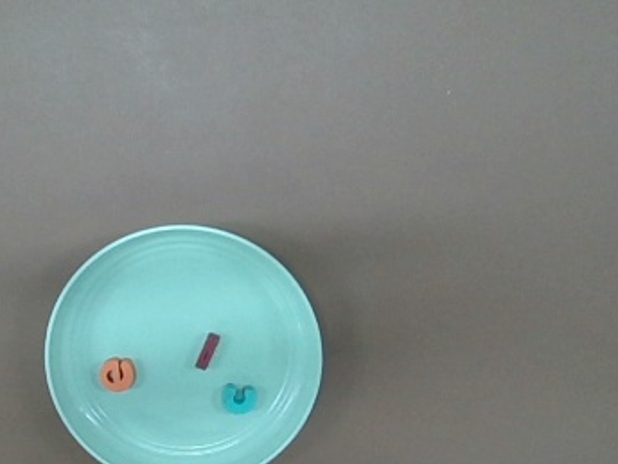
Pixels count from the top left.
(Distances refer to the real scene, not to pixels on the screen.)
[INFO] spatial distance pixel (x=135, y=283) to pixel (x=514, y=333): 28.7 cm.
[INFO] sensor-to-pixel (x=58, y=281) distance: 48.6 cm.
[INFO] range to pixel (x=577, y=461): 56.9 cm.
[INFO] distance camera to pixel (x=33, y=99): 46.7 cm.
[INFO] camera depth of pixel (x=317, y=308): 51.9 cm.
